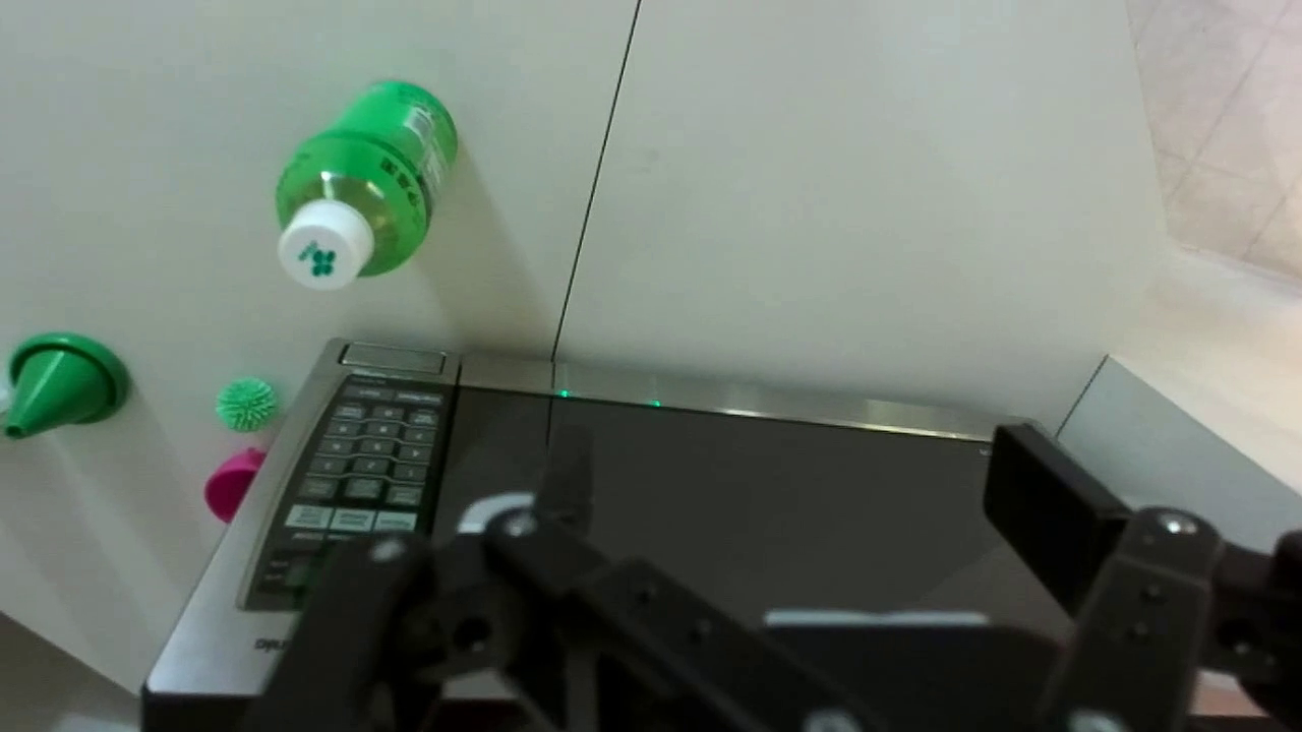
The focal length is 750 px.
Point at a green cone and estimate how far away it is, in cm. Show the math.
Location: (62, 383)
Opposite edges: (50, 334), (70, 424)
Apparent span = sqrt((70 - 50)**2 + (424 - 334)**2) = 92 px
Real span ~ 6.3 cm
Distance from the camera = focal length * real span / apparent span = 750 * 6.3 / 92 = 51.4 cm
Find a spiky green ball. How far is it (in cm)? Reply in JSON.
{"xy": [247, 406], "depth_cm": 52.2}
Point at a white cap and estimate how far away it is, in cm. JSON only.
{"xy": [326, 244], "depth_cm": 28.6}
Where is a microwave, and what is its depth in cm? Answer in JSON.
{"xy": [733, 484], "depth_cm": 46.5}
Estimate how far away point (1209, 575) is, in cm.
10.1
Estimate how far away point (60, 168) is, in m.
0.454
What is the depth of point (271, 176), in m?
0.469
